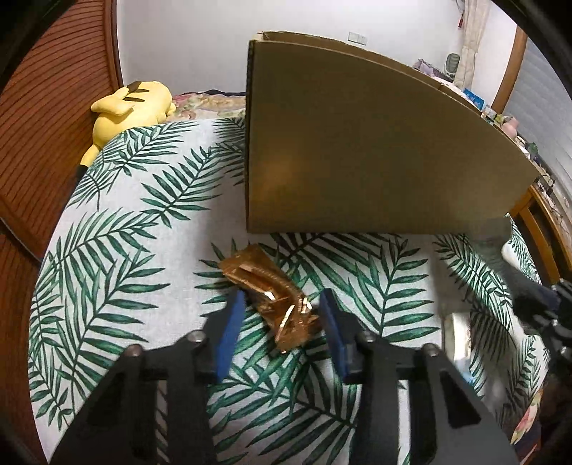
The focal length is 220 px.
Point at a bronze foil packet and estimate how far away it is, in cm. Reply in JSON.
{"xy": [285, 307], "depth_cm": 11.7}
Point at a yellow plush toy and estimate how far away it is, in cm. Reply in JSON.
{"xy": [139, 104], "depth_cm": 56.8}
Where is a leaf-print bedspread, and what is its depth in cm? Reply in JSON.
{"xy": [146, 228], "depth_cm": 14.8}
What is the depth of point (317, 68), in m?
0.065
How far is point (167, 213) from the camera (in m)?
0.159
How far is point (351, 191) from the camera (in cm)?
12.8
